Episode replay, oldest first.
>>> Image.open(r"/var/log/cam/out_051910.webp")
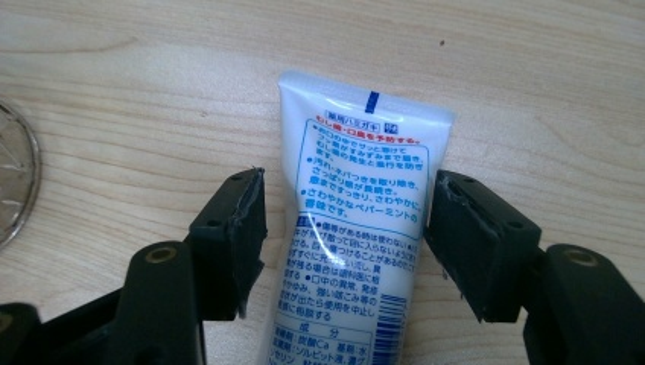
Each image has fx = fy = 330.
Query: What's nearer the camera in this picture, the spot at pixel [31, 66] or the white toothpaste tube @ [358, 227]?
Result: white toothpaste tube @ [358, 227]
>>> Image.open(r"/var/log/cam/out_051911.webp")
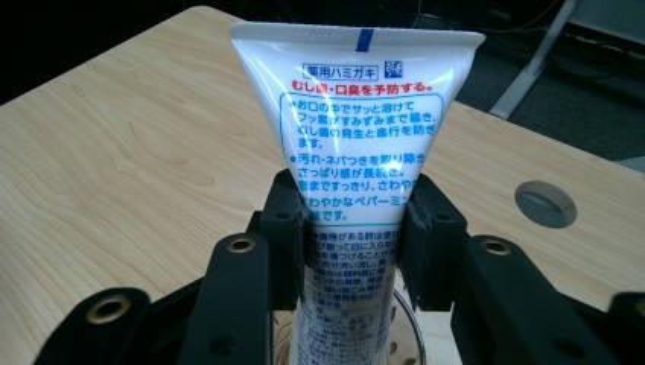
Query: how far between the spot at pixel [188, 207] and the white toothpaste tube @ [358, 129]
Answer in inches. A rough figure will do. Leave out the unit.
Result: 10
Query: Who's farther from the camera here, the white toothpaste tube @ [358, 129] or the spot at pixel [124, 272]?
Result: spot at pixel [124, 272]
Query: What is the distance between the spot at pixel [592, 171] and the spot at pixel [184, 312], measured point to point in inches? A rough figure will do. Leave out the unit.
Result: 15
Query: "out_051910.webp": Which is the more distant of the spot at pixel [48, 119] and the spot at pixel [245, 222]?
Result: spot at pixel [48, 119]
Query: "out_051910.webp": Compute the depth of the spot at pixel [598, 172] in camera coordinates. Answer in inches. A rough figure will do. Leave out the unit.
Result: 5
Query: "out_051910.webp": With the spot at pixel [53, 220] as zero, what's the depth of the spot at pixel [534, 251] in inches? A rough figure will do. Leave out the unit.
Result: -2
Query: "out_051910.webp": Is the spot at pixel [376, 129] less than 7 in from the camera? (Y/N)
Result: Y.
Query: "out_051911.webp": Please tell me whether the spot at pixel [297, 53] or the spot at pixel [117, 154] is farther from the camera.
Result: spot at pixel [117, 154]
